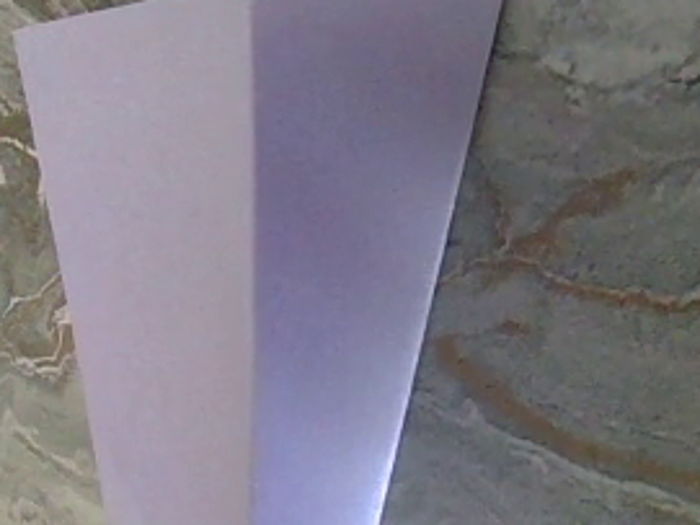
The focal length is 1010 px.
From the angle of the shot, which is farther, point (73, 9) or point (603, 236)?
point (73, 9)

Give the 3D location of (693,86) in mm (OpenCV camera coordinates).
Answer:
(28, -14, 86)

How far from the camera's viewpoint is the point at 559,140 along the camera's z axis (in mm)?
96

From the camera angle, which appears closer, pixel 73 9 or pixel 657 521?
pixel 657 521

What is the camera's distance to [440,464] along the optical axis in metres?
0.115

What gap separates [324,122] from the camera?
10.6 cm

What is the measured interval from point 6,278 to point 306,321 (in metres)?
0.087

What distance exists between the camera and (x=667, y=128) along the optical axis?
0.089m

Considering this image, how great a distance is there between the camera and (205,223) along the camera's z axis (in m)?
0.114

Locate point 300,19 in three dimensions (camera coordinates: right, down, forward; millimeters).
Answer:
(-5, -25, 106)

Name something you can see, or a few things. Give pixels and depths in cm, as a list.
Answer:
- lilac paper (254, 265): 11.0 cm

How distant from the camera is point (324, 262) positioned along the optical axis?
0.109 m

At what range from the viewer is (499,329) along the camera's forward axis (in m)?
0.105

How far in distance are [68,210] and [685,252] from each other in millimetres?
89

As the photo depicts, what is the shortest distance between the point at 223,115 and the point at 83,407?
0.256 ft

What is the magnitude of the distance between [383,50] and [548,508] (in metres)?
0.050

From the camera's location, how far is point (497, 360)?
10.6 cm
